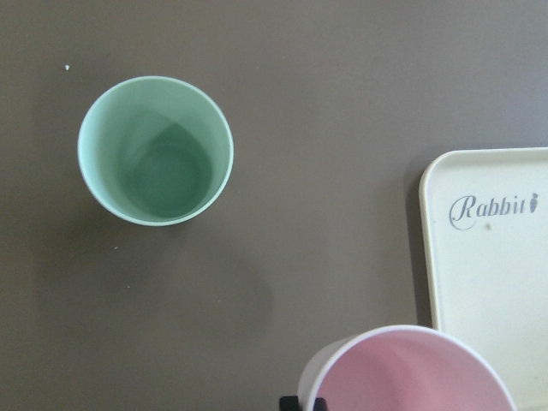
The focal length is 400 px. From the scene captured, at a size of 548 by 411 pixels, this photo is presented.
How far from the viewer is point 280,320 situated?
0.942 feet

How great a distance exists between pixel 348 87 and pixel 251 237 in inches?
5.63

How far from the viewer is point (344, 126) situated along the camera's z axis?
1.032ft

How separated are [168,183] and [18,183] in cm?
9.6

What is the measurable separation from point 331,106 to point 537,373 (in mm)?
274

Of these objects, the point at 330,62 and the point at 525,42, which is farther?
the point at 525,42

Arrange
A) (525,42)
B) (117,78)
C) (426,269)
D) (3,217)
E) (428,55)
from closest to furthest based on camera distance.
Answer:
(3,217) < (117,78) < (426,269) < (428,55) < (525,42)

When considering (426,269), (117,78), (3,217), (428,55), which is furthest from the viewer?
(428,55)

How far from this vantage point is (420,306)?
12.22 inches

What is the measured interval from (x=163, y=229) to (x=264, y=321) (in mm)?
96

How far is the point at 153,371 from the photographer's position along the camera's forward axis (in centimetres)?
26.7

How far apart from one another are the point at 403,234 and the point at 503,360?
0.131m

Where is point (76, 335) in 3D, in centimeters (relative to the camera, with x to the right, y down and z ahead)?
(-12.9, 8.3, 26.0)

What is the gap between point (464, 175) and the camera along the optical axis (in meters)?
0.329

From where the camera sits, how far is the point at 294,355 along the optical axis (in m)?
0.286

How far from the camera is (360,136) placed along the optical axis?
316mm

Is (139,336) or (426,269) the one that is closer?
(139,336)

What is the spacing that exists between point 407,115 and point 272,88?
0.113m

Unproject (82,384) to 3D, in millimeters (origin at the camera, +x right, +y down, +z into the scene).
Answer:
(-124, 114, 257)

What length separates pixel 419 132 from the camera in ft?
1.074

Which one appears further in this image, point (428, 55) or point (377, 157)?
point (428, 55)

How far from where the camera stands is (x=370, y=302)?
0.302 metres

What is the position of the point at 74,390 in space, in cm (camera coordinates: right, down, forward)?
(-12.9, 11.8, 25.6)
